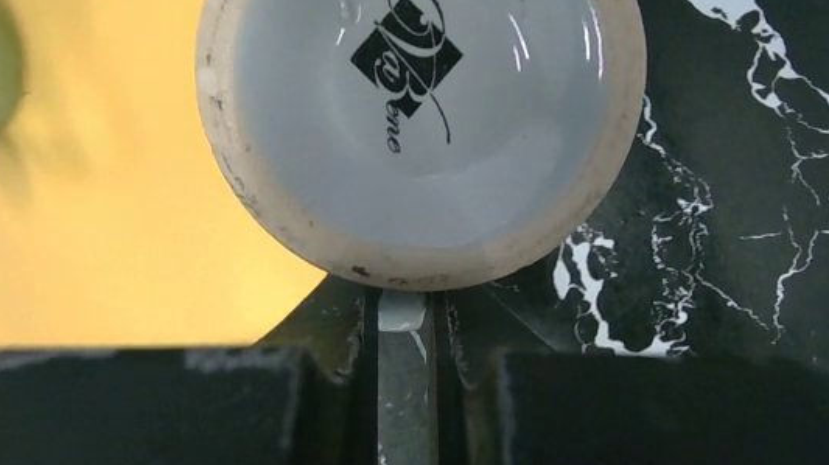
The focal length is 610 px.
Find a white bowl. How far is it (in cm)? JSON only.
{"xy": [423, 45], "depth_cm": 9.1}
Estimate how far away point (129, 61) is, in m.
0.26
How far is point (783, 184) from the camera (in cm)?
24.1
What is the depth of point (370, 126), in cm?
9.4
